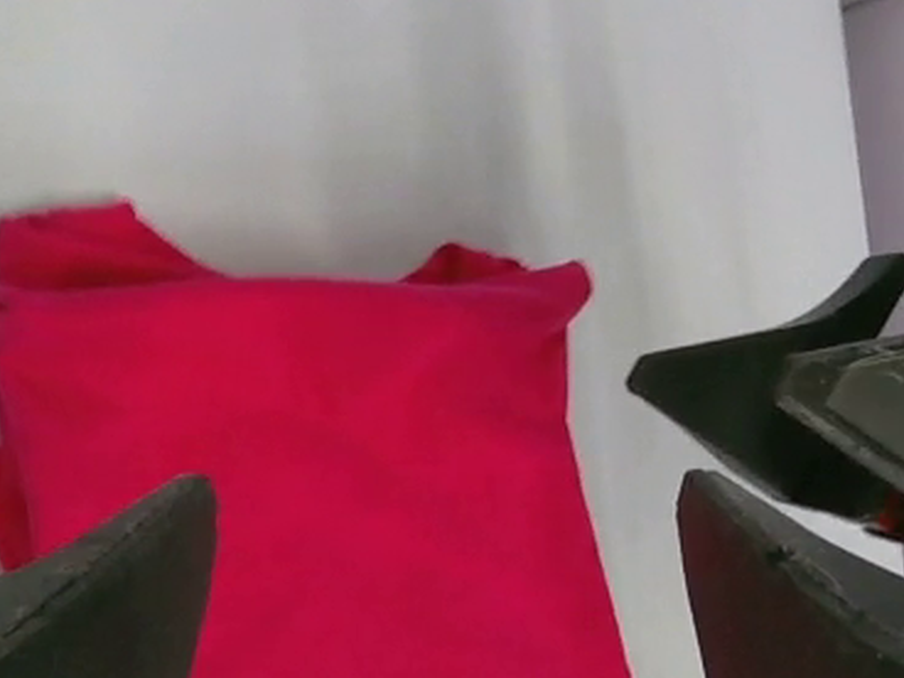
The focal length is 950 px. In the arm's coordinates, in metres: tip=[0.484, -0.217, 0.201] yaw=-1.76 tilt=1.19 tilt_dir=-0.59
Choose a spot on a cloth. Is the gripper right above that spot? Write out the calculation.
Cloth: pixel (411, 639)
Going straight down, the gripper lands at: (51, 502)
Gap right in the picture ≈ 0.131 m
Gap up in the picture ≈ -0.049 m
Picture right, in the arm's axes = (cos(yaw), sin(yaw)) = (cos(-1.76), sin(-1.76)) = (-0.188, -0.982)
Picture up, in the arm's axes = (-sin(yaw), cos(yaw)) = (0.982, -0.188)
Move = gap right * picture right + gap up * picture up = 0.131 * (-0.188, -0.982) + (-0.049) * (0.982, -0.188) = (-0.073, -0.119) m
New position = tip + move = (0.484, -0.217) + (-0.073, -0.119) = (0.411, -0.336) m
Distance to move = sqrt((-0.073)^2 + (-0.119)^2) = 0.140 m
Lined up (within 0.02 m)? 0.140 >= 0.02, so no
